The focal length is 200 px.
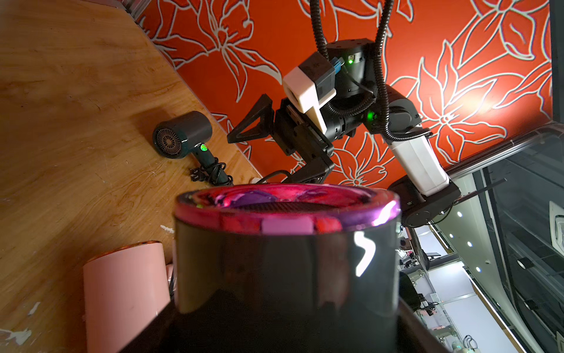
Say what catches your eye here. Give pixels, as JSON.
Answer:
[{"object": "grey hair dryer", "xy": [286, 259]}]

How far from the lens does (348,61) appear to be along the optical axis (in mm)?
249

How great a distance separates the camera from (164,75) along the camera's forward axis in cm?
52.5

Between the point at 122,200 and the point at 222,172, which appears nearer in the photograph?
the point at 122,200

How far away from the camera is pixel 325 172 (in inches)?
9.35

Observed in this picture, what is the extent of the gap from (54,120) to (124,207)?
0.144 meters

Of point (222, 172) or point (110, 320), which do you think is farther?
point (222, 172)

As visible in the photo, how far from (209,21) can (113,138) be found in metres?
0.446

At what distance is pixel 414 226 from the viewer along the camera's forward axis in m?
0.443

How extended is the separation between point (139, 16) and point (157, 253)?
2.222ft

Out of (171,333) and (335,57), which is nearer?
(171,333)

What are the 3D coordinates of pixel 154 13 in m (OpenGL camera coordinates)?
(-0.388, 0.434, -0.583)

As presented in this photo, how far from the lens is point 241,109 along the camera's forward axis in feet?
2.309

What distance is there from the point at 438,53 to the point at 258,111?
64.2 cm

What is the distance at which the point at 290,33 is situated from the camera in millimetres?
589

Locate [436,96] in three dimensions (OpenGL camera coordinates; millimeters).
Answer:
(497, 229, -648)

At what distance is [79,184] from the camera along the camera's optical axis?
0.878 feet

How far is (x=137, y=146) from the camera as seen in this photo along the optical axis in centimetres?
36.5
